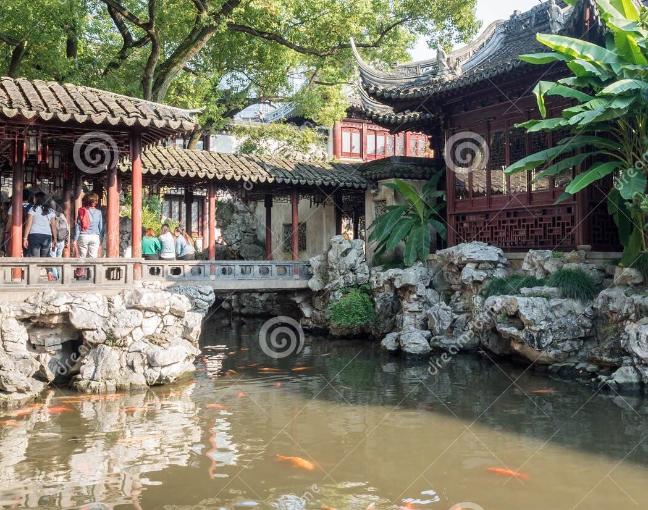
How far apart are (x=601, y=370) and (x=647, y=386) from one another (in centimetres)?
102

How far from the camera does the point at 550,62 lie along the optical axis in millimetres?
11047

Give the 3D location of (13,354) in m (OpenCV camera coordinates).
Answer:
(-3.57, 1.15, 8.26)

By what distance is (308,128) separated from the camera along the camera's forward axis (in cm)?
2085

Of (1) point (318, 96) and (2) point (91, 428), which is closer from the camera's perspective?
(2) point (91, 428)

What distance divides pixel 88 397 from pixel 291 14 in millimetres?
10027

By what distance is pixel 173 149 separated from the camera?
52.5 ft

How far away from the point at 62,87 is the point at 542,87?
6.83 meters

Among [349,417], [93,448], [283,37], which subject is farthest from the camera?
[283,37]

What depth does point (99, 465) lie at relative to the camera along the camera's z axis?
5722mm

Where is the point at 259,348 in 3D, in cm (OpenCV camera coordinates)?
(-120, 176, 1313)

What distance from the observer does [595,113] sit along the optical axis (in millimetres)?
8793

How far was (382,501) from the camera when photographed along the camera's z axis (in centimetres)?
486

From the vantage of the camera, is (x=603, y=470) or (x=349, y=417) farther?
(x=349, y=417)

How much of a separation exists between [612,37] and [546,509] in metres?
8.32

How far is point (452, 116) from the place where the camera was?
48.2 ft

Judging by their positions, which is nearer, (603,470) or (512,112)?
(603,470)

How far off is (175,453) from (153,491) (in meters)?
0.97

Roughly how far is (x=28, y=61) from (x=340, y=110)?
760 centimetres

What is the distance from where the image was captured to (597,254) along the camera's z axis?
37.4 ft

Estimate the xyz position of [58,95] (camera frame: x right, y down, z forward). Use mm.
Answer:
(-3599, -2173, 9720)

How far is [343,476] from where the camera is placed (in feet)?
17.8

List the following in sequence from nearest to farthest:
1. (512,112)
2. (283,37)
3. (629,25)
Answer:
(629,25), (512,112), (283,37)
